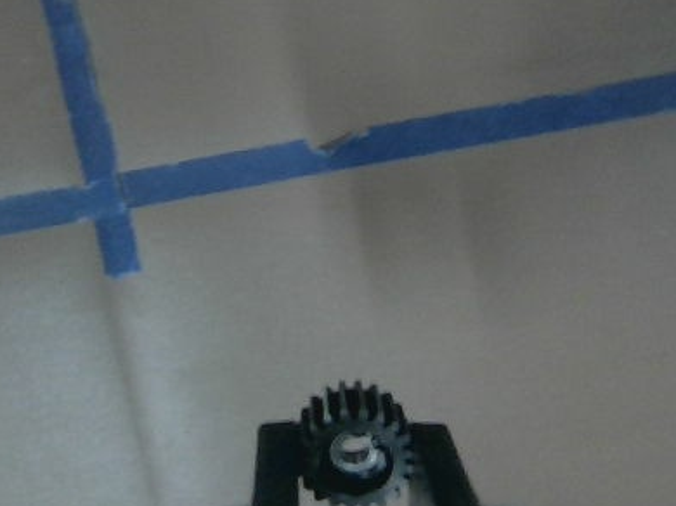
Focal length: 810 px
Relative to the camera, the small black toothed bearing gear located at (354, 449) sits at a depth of 15 cm.
